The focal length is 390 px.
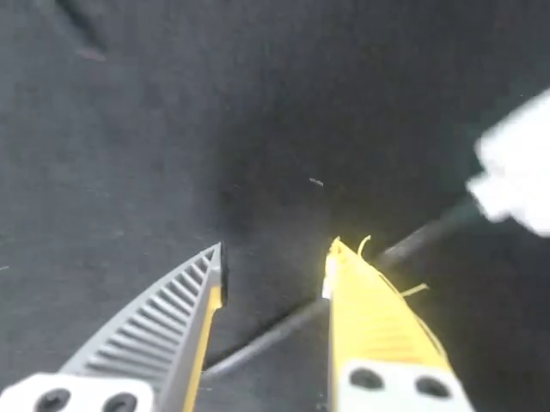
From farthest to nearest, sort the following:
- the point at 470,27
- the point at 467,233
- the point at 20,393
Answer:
the point at 467,233 → the point at 470,27 → the point at 20,393

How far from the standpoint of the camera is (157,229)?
0.131 metres

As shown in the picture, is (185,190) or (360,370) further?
(185,190)

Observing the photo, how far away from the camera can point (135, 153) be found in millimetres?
122

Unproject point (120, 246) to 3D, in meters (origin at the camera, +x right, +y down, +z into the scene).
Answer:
(-0.049, 0.016, 0.133)

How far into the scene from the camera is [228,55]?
0.373ft

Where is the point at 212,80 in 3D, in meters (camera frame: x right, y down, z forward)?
(-0.016, -0.035, 0.116)

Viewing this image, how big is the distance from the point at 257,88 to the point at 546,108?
0.279 ft

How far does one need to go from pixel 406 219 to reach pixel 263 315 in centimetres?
6.1

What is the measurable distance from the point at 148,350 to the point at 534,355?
14.5cm

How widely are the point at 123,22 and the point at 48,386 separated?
0.093m

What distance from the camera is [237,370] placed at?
14.9cm

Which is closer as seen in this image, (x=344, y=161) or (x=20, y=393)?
(x=20, y=393)

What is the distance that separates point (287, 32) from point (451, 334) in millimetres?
120

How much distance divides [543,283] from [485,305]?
0.84 inches

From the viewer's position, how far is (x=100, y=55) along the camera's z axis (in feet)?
0.371

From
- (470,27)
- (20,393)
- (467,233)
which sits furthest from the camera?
(467,233)

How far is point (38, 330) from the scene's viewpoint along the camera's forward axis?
14.3 cm

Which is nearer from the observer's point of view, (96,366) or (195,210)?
(96,366)

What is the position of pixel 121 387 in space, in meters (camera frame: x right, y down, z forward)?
(-0.025, 0.032, 0.068)

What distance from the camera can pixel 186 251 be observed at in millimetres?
133

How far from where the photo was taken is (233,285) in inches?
5.42

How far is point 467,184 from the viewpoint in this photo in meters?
0.127
